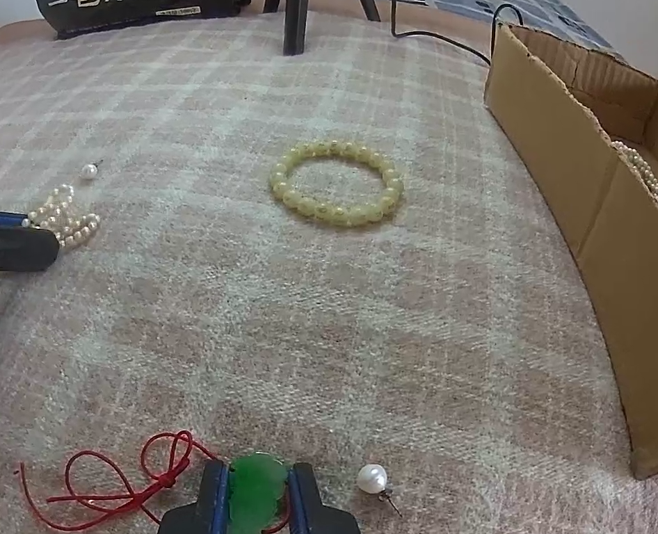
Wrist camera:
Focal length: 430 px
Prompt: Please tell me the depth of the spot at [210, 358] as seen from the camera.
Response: ~13 centimeters

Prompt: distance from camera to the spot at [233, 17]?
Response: ~38 centimeters

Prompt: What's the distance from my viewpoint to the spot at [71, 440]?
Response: ~11 centimeters

